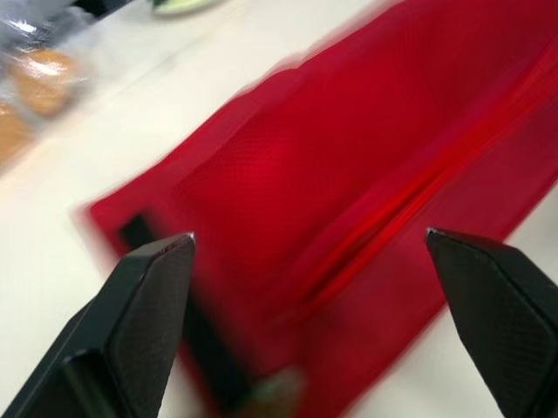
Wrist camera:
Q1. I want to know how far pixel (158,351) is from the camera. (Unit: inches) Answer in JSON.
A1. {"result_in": 2.8}

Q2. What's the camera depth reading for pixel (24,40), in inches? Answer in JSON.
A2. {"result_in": 15.6}

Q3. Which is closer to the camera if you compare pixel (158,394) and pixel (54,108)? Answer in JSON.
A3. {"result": "pixel (158,394)"}

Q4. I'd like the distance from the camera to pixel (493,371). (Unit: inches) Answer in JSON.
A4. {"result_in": 2.8}

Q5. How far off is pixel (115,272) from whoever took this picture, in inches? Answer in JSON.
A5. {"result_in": 2.7}

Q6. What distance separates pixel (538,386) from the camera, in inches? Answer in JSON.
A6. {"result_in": 2.3}

